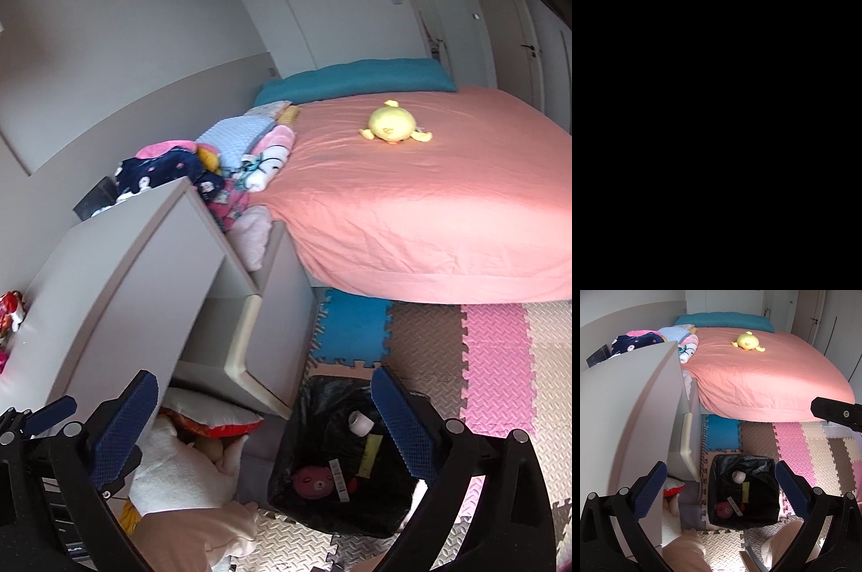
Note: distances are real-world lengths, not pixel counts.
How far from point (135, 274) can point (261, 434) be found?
709mm

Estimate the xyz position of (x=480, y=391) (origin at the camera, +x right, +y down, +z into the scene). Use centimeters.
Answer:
(60.9, 31.0, 62.1)

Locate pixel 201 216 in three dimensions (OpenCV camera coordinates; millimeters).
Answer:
(-141, -118, 427)

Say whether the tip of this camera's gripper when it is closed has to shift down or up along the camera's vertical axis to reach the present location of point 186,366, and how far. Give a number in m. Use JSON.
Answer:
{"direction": "down", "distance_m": 0.145}

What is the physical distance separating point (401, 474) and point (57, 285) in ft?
2.80

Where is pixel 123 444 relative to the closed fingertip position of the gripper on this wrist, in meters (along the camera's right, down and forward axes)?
(-0.044, 0.011, -0.061)

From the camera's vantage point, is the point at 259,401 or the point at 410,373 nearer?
the point at 259,401

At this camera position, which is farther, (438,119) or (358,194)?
(438,119)

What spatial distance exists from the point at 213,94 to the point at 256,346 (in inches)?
52.46

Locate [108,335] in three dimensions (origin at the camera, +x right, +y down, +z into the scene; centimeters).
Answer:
(-20.4, 5.6, 26.0)

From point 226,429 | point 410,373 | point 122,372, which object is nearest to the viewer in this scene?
point 122,372

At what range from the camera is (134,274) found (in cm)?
30.1

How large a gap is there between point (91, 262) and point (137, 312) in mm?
125

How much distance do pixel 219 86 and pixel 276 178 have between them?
36.61 inches

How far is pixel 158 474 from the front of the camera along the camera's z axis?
474mm

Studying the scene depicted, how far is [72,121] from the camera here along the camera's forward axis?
50.6 cm

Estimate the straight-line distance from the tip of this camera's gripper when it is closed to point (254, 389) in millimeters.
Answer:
492

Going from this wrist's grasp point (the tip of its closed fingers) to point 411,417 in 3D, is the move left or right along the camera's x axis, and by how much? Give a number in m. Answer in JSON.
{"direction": "right", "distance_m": 0.053}

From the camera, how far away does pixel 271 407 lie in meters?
0.68

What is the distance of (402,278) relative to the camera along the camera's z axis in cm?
78.2

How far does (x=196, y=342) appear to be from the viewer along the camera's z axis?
0.57 meters

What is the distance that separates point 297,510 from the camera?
439mm

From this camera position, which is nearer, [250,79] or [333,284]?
[333,284]

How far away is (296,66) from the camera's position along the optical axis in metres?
1.98

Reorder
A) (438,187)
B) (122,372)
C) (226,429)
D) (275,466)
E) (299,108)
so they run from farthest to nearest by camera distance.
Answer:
(299,108)
(226,429)
(438,187)
(275,466)
(122,372)

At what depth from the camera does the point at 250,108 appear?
4.986ft

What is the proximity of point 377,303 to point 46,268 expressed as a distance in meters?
1.04
